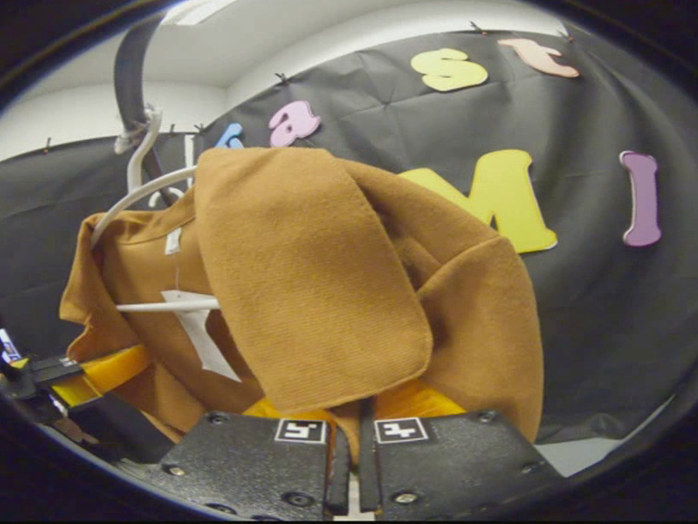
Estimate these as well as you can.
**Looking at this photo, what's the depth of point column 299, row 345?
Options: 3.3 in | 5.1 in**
3.3 in

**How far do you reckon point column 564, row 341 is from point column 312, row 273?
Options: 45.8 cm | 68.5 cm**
68.5 cm

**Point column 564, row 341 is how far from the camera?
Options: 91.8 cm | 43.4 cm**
43.4 cm

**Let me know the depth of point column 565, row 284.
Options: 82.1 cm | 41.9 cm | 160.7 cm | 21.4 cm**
41.9 cm

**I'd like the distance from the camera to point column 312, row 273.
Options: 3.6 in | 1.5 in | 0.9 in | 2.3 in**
3.6 in

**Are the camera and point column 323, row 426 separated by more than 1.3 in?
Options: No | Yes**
Yes

